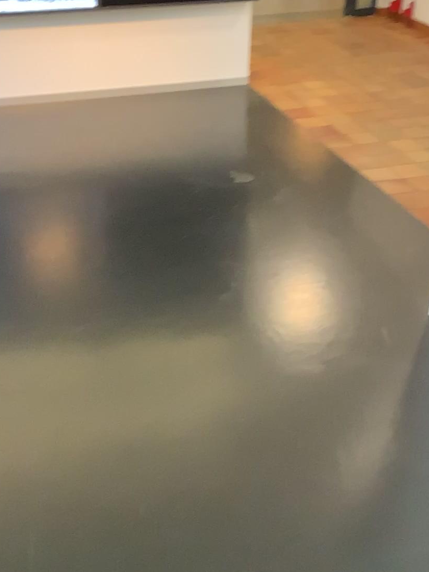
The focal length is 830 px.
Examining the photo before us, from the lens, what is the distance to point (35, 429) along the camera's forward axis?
12.2ft

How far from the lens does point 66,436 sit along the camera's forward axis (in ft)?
12.1

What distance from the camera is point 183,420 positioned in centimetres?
380

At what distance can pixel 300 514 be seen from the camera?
3331mm

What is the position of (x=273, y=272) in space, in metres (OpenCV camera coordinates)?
(0.35, -0.08, 4.95)

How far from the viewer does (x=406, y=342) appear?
4377 mm

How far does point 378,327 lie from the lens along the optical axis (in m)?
4.49

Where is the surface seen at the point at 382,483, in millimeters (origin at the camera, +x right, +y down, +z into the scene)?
(683, 802, 3503)

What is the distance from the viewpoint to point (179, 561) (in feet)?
10.2

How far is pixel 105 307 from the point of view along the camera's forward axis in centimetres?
460

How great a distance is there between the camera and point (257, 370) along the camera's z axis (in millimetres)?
4153

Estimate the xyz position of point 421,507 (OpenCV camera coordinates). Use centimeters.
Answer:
(81, 87, 340)
